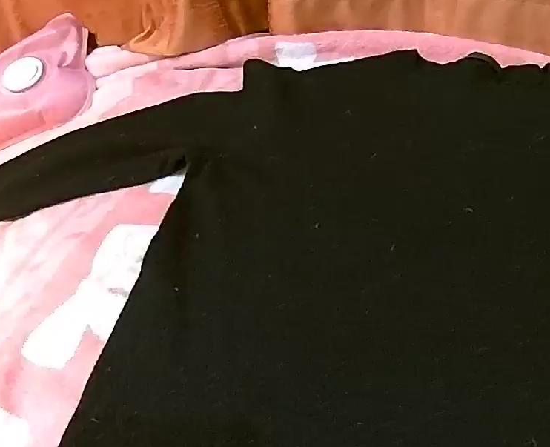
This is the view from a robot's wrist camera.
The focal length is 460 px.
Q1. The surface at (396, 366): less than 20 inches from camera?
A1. yes

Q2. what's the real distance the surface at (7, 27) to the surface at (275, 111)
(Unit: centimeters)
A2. around 44.1 centimeters

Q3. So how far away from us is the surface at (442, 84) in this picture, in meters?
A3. around 0.360 meters

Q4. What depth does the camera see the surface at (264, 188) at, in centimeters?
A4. around 29.7 centimeters

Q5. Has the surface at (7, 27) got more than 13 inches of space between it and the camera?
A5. yes

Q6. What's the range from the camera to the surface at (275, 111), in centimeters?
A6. around 37.2 centimeters

